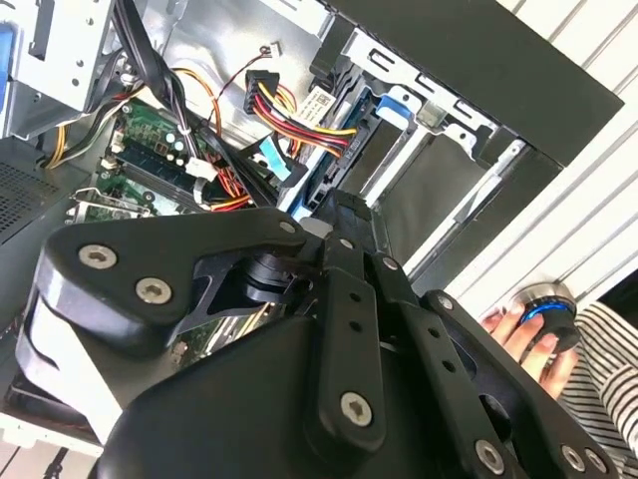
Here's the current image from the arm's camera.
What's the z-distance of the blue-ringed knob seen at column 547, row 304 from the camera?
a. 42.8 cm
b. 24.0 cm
a
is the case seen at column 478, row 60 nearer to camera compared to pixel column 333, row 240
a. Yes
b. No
b
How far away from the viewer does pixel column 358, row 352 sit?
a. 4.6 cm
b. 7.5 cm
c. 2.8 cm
b
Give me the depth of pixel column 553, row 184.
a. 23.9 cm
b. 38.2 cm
b
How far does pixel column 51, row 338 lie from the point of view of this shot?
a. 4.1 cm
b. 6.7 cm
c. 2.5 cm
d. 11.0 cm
b
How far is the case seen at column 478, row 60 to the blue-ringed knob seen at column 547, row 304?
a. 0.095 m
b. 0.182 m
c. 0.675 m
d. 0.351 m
d
